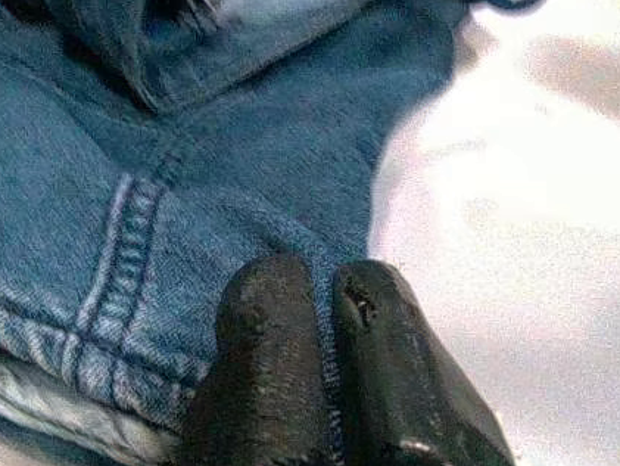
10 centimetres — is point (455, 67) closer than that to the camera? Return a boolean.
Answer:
false
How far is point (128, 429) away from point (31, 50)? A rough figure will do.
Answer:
14 centimetres
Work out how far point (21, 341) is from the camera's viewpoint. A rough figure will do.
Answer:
10 centimetres
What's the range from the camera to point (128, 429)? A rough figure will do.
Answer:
10 centimetres
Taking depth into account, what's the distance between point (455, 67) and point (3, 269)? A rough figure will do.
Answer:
19 centimetres
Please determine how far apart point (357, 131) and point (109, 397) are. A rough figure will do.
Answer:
11 centimetres
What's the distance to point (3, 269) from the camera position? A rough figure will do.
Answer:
11 centimetres
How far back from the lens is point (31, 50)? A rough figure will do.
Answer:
19 centimetres
